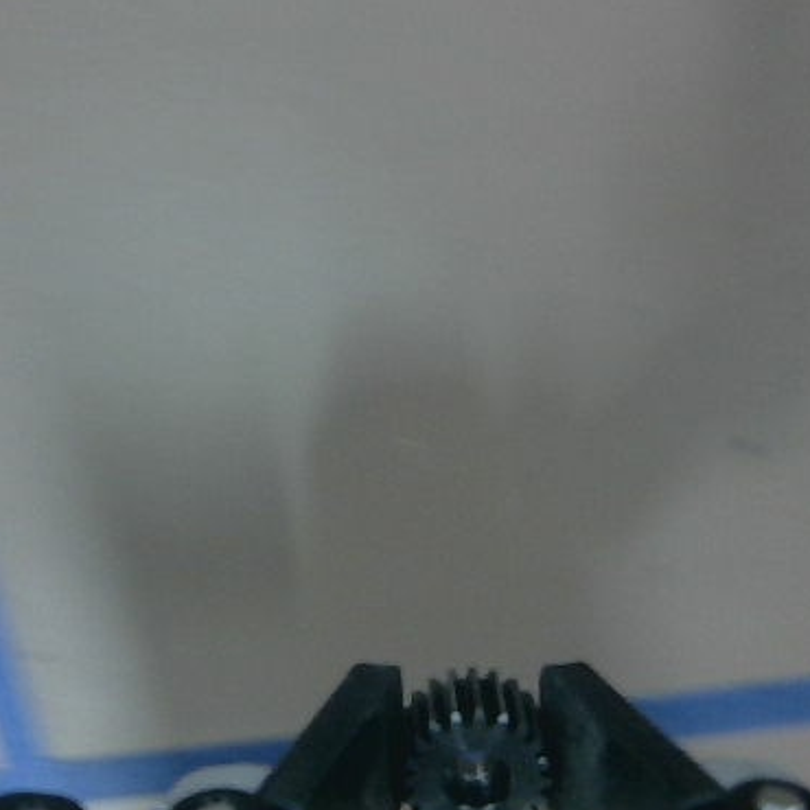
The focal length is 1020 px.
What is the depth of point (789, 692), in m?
0.201
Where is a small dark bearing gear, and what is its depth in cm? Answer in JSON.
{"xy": [478, 769], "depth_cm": 14.2}
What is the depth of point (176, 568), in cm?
20.1
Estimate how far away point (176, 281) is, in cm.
18.7
